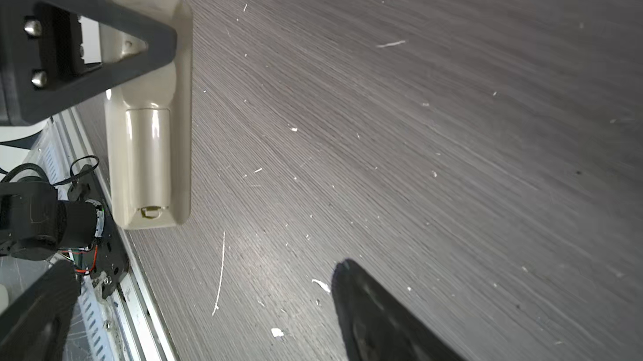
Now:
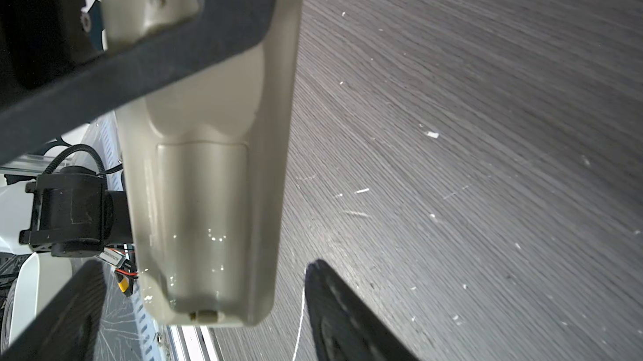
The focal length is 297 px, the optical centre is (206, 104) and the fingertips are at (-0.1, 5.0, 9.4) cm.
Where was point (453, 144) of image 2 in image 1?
[304, 133]
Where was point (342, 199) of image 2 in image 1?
[246, 177]
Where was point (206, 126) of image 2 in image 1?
[149, 100]
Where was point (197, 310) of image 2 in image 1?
[145, 208]
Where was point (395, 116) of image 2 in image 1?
[275, 120]
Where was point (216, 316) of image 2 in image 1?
[157, 212]
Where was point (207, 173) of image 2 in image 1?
[150, 125]
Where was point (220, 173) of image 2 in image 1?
[157, 125]
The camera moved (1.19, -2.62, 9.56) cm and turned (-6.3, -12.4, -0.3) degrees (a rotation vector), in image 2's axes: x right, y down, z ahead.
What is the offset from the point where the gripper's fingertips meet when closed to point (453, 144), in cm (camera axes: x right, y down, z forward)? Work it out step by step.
Match in image 1: (304, 133)
Lens distortion: small
With the camera's turn undone = (304, 133) rotated by (6.3, 12.4, 0.3) degrees = (381, 102)
Disparity in x = 381 - 453 = -72 px
Pixels from centre = 381 - 206 = 175 px
Depth = (focal length · move right - pixels from centre · move ahead) / disparity = (297 · 1.19 - 175 · 9.56) / (-72) = (353.43 - 1673) / (-72) = -1319.57 / (-72) = 18.3 cm
Right of the camera ≈ 15.3 cm
Down from the camera ≈ 2.3 cm
From the fingertips = (right, down, depth) - fingertips = (15.3, 2.3, 18.3) - (-0.1, 5.0, 9.4) = (15.4, -2.7, 8.9) cm
Would the fingertips close on that exact spot? no
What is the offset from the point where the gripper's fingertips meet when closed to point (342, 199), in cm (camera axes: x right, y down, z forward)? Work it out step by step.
Match in image 1: (246, 177)
Lens distortion: small
With the camera's turn undone = (246, 177) rotated by (6.3, 12.4, 0.3) degrees = (313, 146)
Disparity in y = 146 - 199 = -53 px
Pixels from centre = 146 - 104 = 42 px
Depth = (focal length · move down - pixels from centre · move ahead) / disparity = (297 · (-2.62) - 42 · 9.56) / (-53) = (-778.14 - 401.52) / (-53) = -1179.66 / (-53) = 22.3 cm
Right of the camera ≈ 10.3 cm
Down from the camera ≈ 6.6 cm
From the fingertips = (right, down, depth) - fingertips = (10.3, 6.6, 22.3) - (-0.1, 5.0, 9.4) = (10.4, 1.6, 12.9) cm
Would the fingertips close on that exact spot? no
